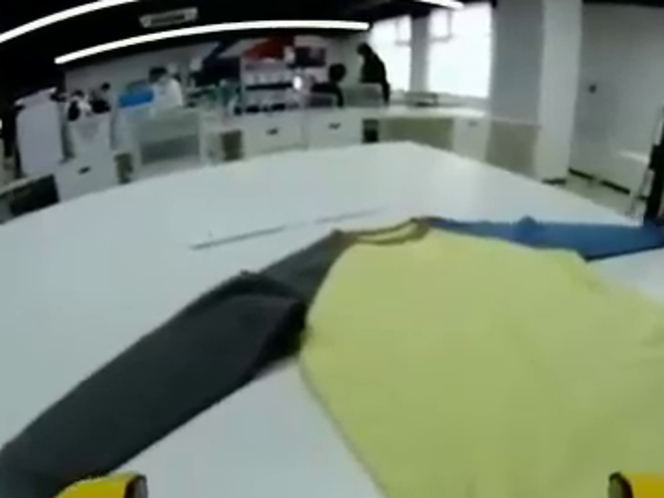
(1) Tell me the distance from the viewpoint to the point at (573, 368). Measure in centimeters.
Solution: 25.2
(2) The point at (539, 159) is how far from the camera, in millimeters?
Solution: 3778
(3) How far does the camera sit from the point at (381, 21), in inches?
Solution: 234.8
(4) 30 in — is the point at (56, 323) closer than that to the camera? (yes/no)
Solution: yes
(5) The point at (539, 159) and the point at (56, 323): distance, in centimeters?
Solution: 437.2
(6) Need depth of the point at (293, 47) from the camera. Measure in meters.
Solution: 5.491
